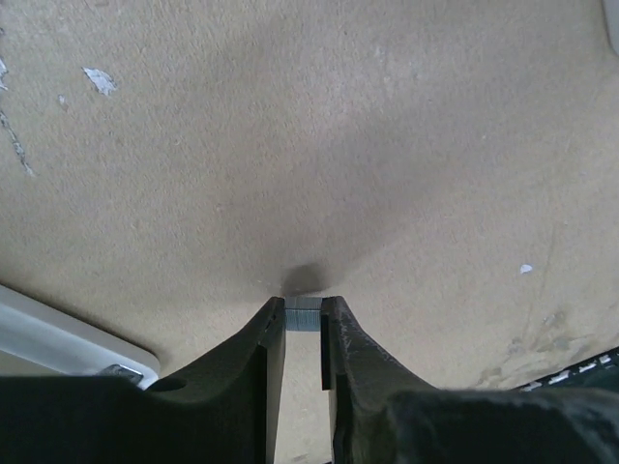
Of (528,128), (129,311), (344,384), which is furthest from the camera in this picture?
(129,311)

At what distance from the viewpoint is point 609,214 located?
0.16 metres

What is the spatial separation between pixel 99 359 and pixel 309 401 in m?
0.10

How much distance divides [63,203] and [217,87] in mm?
57

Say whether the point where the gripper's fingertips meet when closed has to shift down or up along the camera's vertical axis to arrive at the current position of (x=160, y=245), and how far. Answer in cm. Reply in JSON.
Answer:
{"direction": "up", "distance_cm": 2.2}

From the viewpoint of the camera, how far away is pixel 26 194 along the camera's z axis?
11.9 cm

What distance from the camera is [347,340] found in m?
0.10

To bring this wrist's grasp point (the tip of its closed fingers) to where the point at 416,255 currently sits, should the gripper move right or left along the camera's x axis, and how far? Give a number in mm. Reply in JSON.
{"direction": "right", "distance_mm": 40}

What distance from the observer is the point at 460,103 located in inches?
4.76

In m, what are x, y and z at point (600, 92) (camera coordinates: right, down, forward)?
(0.092, -0.044, 0.125)

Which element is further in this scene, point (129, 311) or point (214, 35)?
point (129, 311)

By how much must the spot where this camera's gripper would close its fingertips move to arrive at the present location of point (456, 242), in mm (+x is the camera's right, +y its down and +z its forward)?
(55, -23, 6)

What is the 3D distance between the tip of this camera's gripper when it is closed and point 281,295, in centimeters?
1.4

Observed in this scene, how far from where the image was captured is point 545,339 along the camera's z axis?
0.20m

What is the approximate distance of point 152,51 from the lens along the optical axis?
10.2 cm

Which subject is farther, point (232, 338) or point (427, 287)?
point (427, 287)

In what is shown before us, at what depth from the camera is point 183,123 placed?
0.11 m

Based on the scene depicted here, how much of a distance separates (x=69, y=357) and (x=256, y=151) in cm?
9.5

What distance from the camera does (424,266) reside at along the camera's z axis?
0.522 ft

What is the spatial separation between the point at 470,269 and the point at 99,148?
0.14m

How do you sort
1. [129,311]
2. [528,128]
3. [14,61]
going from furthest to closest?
[129,311]
[528,128]
[14,61]

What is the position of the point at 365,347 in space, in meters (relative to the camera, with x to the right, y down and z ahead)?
(0.013, 0.027, 0.095)

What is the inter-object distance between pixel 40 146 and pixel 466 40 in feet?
0.38

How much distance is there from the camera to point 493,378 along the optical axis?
8.58 inches

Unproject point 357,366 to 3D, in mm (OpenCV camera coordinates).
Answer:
(10, 27, 83)

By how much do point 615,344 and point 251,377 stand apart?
23.0cm
